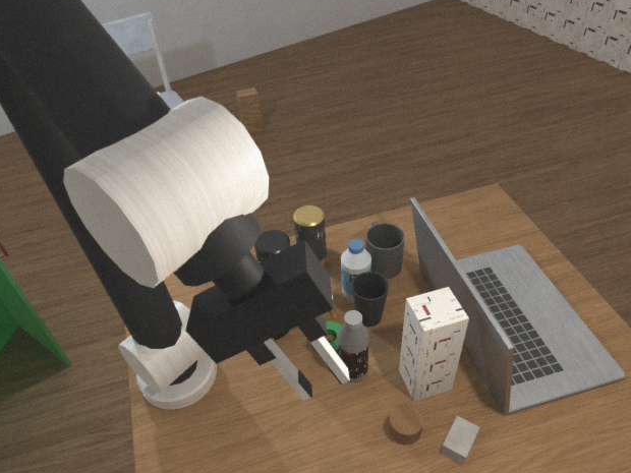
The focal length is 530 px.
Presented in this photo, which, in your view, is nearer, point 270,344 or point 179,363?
point 270,344

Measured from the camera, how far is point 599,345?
986mm

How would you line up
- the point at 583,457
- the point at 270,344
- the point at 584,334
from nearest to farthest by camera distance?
the point at 270,344, the point at 583,457, the point at 584,334

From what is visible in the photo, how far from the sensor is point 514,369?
3.143 feet

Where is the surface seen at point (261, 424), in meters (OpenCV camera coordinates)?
(-0.095, 0.328, 0.921)

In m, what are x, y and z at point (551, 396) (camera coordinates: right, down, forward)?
(0.405, 0.275, 0.919)

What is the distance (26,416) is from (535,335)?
180.1cm

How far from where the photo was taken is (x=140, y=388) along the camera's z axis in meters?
0.947

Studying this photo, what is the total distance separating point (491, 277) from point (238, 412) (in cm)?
58.0

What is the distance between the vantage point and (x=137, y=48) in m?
2.470

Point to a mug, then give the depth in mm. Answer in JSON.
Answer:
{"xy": [388, 256], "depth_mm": 1096}

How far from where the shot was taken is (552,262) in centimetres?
115.3

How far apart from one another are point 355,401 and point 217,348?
0.518m

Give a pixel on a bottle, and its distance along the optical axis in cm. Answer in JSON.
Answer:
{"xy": [353, 264], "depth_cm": 104.3}

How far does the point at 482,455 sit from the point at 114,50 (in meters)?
0.795

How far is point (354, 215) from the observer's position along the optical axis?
2616 mm

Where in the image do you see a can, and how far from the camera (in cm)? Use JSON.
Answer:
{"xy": [311, 229], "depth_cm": 111.2}

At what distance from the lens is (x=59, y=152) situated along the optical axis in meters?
0.632

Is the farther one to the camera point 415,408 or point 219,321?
point 415,408

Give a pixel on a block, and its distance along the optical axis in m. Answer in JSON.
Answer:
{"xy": [460, 439], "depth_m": 0.854}

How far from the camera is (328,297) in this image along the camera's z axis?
473 mm
